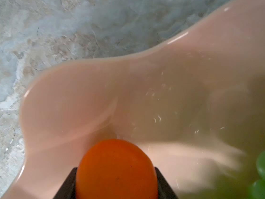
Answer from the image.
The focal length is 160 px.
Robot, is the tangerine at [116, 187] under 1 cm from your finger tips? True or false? false
